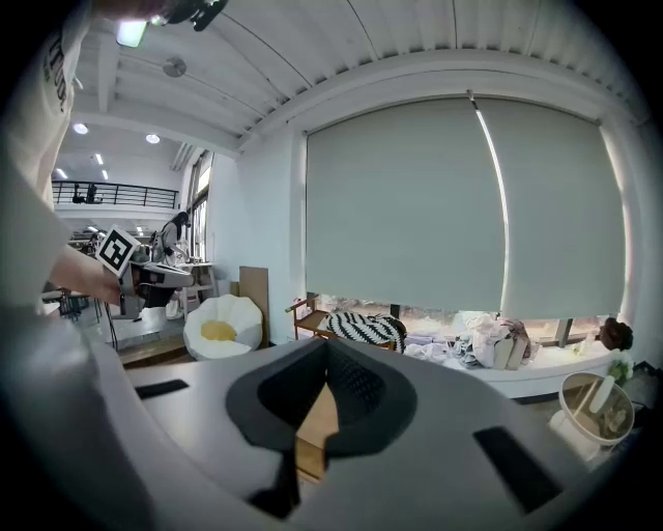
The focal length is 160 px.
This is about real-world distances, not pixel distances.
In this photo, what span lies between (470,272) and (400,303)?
576mm

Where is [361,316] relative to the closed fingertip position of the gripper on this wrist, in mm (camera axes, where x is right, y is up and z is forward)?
(238, -327, 985)

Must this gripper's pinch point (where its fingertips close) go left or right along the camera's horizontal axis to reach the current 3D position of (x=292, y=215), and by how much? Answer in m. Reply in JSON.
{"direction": "left", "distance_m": 0.349}

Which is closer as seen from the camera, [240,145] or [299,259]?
[299,259]

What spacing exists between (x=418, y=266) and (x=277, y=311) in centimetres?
144.4

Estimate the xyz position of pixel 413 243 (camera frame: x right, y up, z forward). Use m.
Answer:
(0.637, 0.159, 1.090)

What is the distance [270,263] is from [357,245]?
939 mm

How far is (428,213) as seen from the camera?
1.016 metres

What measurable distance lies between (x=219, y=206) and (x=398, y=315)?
3.093m

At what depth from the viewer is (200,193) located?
365.6cm

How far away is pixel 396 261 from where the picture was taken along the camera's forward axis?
116.9 cm

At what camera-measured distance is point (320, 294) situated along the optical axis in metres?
1.567

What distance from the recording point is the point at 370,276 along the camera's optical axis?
1284 millimetres

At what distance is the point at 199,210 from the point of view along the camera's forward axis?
12.782 ft

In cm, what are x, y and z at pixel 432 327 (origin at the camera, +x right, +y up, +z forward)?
(90.0, -54.7, 117.0)

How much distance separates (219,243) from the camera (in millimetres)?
2363

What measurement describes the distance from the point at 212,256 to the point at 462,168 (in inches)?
143.20

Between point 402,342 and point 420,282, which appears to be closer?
point 402,342

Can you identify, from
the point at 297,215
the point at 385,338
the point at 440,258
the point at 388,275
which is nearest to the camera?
the point at 385,338

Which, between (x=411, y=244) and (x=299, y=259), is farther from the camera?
(x=299, y=259)

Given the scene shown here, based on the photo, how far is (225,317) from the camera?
1640 mm

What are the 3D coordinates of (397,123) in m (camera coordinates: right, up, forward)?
(0.595, 1.223, 1.033)

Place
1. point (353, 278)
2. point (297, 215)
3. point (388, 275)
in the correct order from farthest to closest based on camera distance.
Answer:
1. point (297, 215)
2. point (353, 278)
3. point (388, 275)

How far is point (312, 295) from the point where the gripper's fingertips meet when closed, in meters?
1.608

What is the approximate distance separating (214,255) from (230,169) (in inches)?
59.84

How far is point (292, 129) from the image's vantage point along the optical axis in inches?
54.63

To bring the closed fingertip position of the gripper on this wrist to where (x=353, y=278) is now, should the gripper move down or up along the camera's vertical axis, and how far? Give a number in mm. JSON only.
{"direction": "down", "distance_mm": 71}
